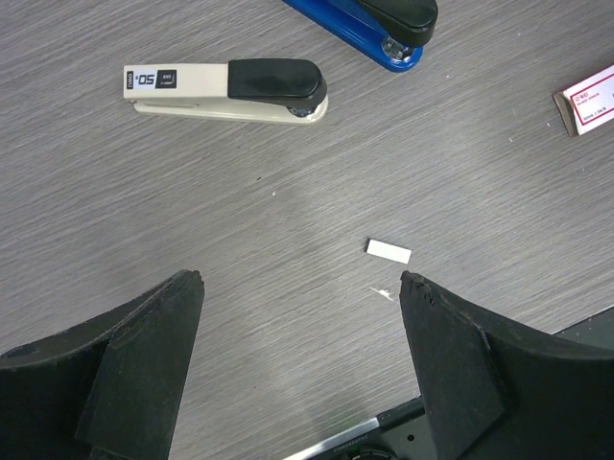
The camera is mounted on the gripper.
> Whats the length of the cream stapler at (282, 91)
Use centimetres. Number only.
14.5
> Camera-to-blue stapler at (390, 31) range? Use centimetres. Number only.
25.8
